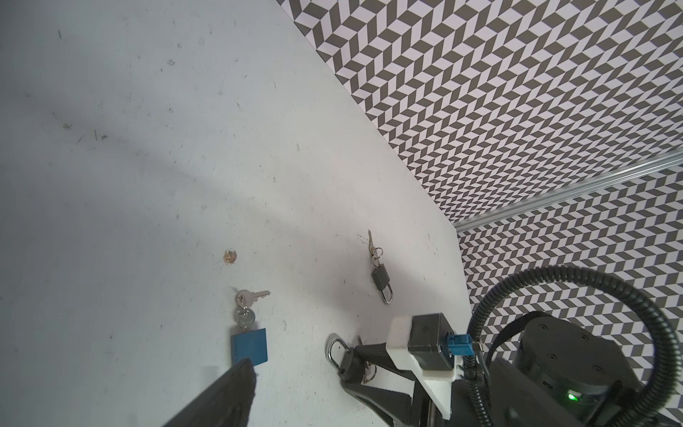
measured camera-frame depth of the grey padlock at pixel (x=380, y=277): 37.1 centimeters
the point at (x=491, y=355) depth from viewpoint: 21.3 centimeters
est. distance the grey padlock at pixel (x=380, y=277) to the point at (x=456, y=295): 42.1 centimeters
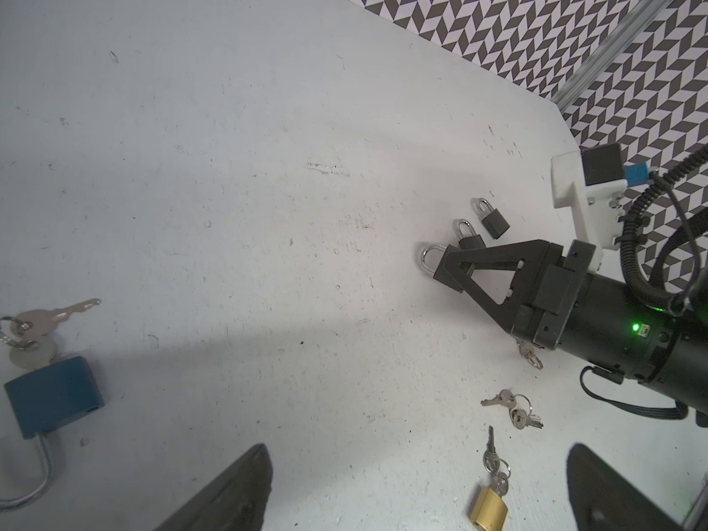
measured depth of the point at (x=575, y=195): 19.1 centimeters
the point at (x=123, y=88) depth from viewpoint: 26.1 centimeters
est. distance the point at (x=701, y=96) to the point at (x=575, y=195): 58.8 centimeters
